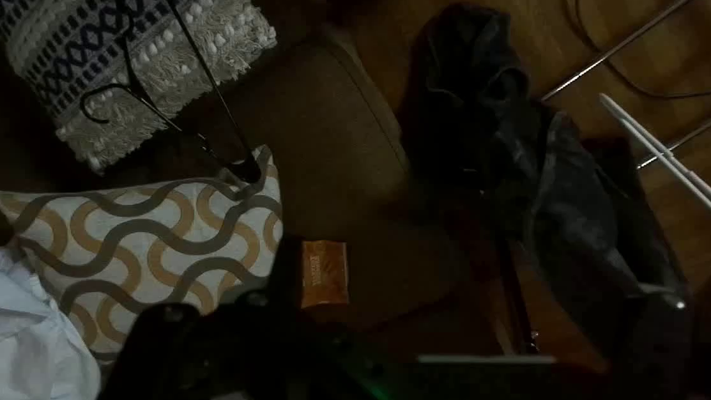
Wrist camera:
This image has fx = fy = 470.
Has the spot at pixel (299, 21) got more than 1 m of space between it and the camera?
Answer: no
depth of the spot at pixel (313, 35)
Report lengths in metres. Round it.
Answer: roughly 0.84 m
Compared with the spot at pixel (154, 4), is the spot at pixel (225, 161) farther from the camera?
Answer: yes
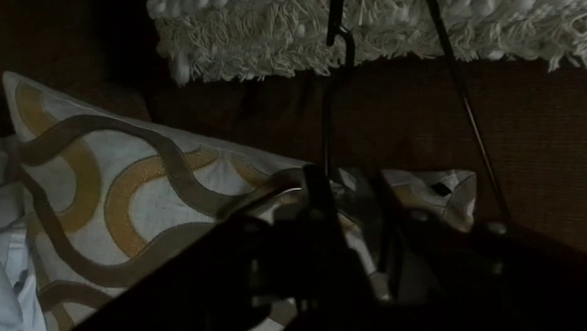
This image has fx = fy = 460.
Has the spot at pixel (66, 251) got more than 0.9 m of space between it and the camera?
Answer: no
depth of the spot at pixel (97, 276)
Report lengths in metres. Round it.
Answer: roughly 0.39 m
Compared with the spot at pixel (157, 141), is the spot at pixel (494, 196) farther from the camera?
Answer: yes
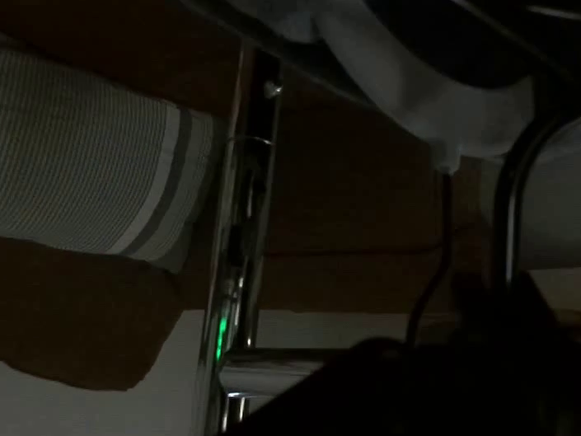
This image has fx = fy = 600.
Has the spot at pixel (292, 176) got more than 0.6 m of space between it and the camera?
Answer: yes
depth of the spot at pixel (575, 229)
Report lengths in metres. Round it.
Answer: roughly 1.07 m
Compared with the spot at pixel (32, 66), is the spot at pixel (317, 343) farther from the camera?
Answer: yes
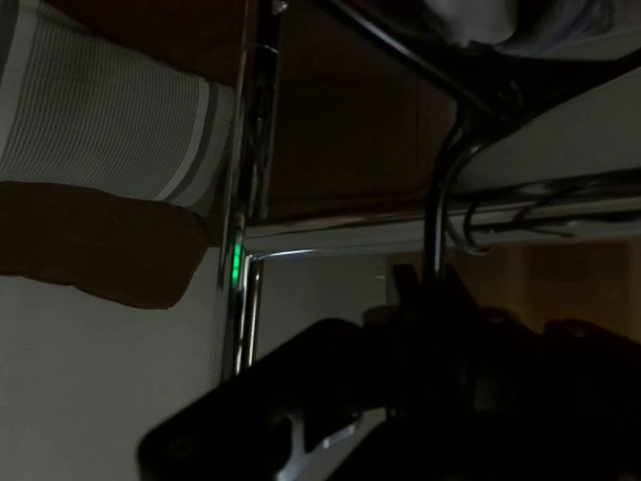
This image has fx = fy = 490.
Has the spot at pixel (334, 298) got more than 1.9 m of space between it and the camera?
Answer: no
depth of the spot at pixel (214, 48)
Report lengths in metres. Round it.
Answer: roughly 0.87 m
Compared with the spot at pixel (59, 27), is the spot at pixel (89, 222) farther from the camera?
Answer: yes
